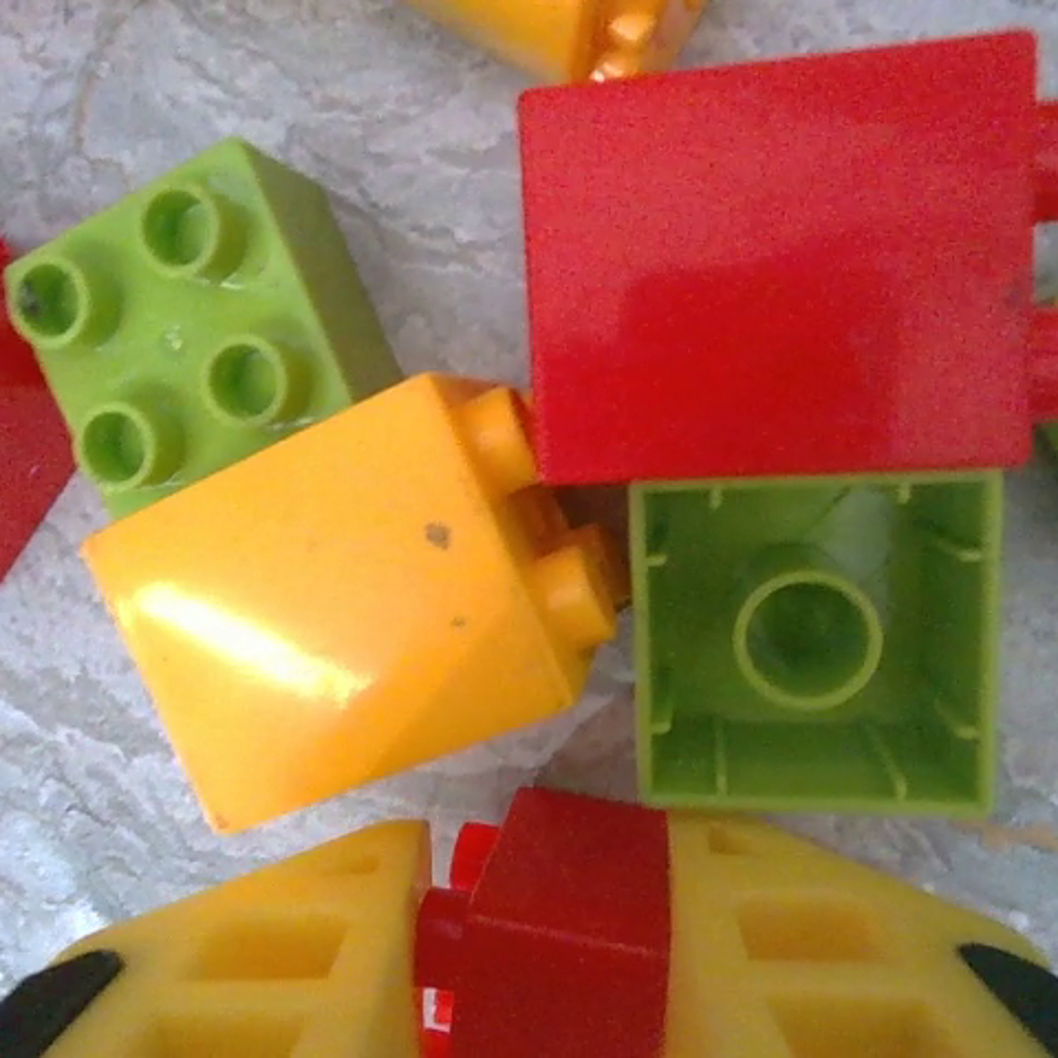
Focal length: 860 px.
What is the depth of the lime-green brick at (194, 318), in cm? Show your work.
Physical span ≈ 3.6 cm
Endpoints: (53, 388), (345, 244)
Span in pixels = √((345 - 53)² + (388 - 244)²) = 326 px
Depth = focal length × physical span / span in pixels = 860 × 3.6 / 326 = 9.5 cm
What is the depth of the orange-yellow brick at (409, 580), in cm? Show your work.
Physical span ≈ 4.3 cm
Endpoints: (158, 702), (559, 509)
Span in pixels = √((559 - 158)² + (702 - 509)²) = 445 px
Depth = focal length × physical span / span in pixels = 860 × 4.3 / 445 = 8.3 cm
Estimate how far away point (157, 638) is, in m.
0.081
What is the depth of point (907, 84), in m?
0.063
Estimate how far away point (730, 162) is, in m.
0.065
